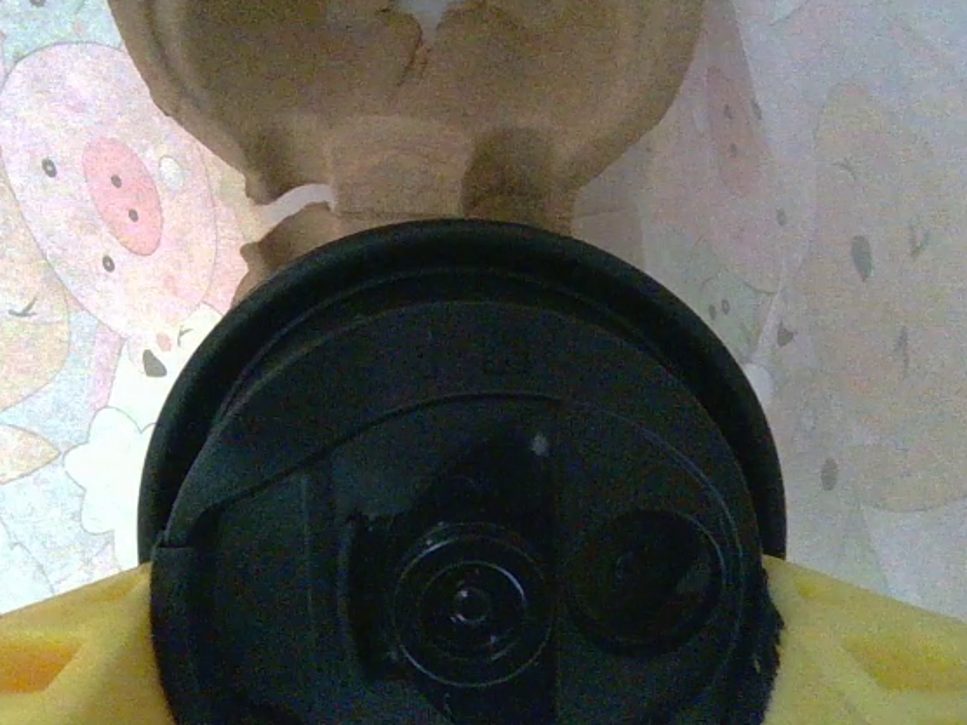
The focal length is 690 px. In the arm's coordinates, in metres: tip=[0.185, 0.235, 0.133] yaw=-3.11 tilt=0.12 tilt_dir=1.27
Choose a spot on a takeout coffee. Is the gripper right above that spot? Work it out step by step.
Takeout coffee: at (466, 531)
Spot straight below the gripper: (460, 598)
Gap right in the image ≈ 0.002 m
Gap up in the image ≈ 0.016 m
Image right, in the arm's axes = (cos(yaw), sin(yaw)) = (cos(-3.11), sin(-3.11)) = (-1.000, -0.032)
Image up, in the arm's axes = (-sin(yaw), cos(yaw)) = (0.032, -1.000)
Move = gap right * image right + gap up * image up = 0.002 * (-1.000, -0.032) + 0.016 * (0.032, -1.000) = (-0.001, -0.016) m
Goal = tip + move = (0.185, 0.235) + (-0.001, -0.016) = (0.184, 0.219) m
Distance to move = sqrt((-0.001)^2 + (-0.016)^2) = 0.016 m
Lined up (within 0.02 m)? 0.016 < 0.02, so yes
